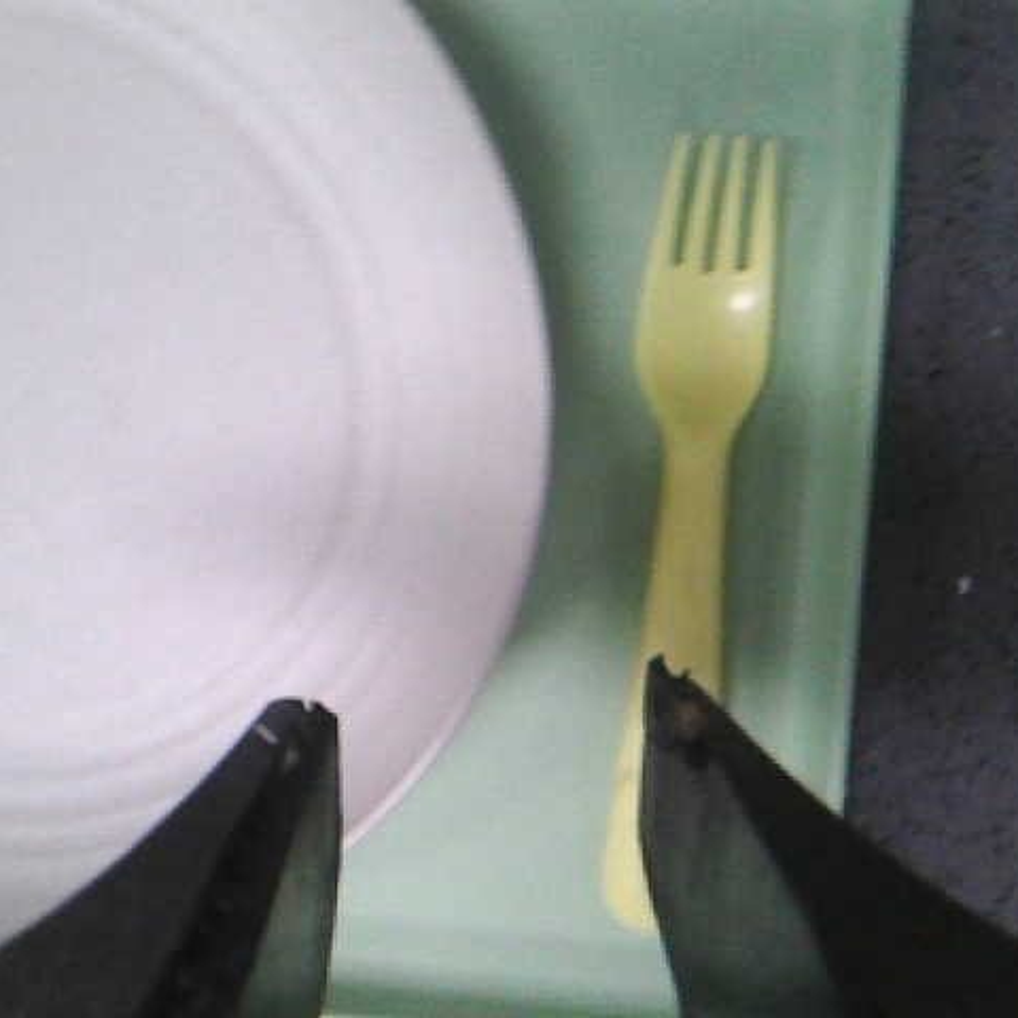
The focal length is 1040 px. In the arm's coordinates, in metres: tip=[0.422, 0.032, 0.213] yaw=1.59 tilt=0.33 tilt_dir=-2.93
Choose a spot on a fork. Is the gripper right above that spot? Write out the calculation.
Fork: pixel (705, 323)
Going straight down, the gripper lands at: (518, 623)
Gap right in the picture ≈ 0.038 m
Gap up in the picture ≈ 0.060 m
Picture right, in the arm's axes = (cos(yaw), sin(yaw)) = (cos(1.59), sin(1.59)) = (-0.019, 1.000)
Picture up, in the arm's axes = (-sin(yaw), cos(yaw)) = (-1.000, -0.019)
Move = gap right × picture right + gap up × picture up = 0.038 × (-0.019, 1.000) + 0.060 × (-1.000, -0.019) = (-0.061, 0.037) m
Goal = tip + move = (0.422, 0.032) + (-0.061, 0.037) = (0.361, 0.069) m
Distance to move = √((-0.061)² + 0.037²) = 0.071 m
Lined up (within 0.02 m)? 0.071 ≥ 0.02, so no
